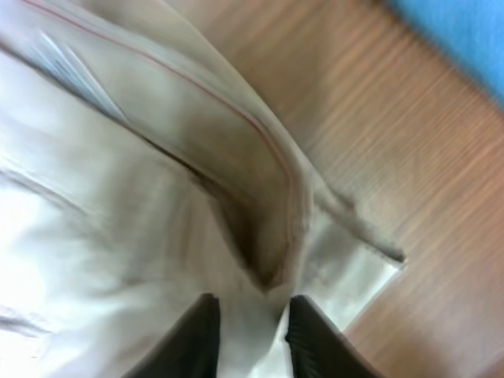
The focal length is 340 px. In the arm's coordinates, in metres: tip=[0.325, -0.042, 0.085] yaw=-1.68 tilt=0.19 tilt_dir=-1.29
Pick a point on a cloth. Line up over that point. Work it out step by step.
Cloth: pixel (126, 194)
Where the gripper would land: (225, 199)
Offset right in the image ≈ -0.047 m
Offset up in the image ≈ 0.007 m
Image right, in the arm's axes = (cos(yaw), sin(yaw)) = (cos(-1.68), sin(-1.68)) = (-0.109, -0.994)
Image up, in the arm's axes = (-sin(yaw), cos(yaw)) = (0.994, -0.109)
Move = offset right · image right + offset up · image up = -0.047 · (-0.109, -0.994) + 0.007 · (0.994, -0.109) = (0.012, 0.046) m
New position = tip + move = (0.325, -0.042) + (0.012, 0.046) = (0.337, 0.004) m
Length of the move = √(0.012² + 0.046²) = 0.048 m
Already lined up (within 0.02 m)? 0.048 ≥ 0.02, so no
